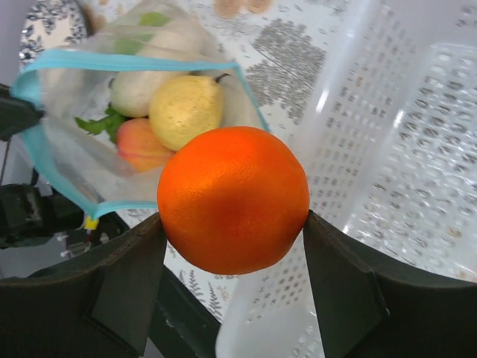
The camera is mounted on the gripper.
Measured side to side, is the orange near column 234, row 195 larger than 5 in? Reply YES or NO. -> NO
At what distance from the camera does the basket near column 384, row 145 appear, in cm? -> about 25.2 cm
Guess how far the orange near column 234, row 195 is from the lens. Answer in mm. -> about 121 mm
